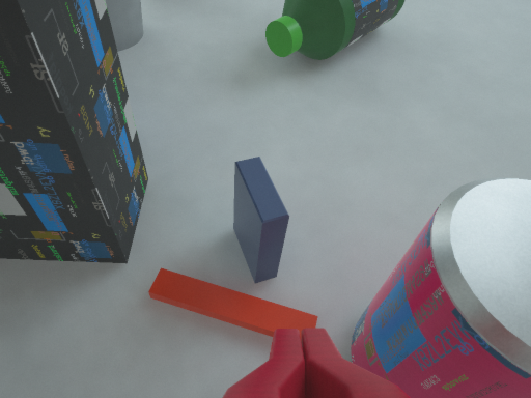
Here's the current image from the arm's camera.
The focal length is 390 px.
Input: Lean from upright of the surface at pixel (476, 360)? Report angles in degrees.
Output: 0
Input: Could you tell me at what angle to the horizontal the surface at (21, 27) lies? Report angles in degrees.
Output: 90
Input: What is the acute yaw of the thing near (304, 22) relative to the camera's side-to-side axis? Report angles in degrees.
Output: 48
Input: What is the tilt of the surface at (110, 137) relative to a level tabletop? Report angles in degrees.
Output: 90
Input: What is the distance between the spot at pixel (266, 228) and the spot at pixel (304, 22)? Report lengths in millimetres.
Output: 217
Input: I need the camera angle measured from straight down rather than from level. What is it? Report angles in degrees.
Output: 38
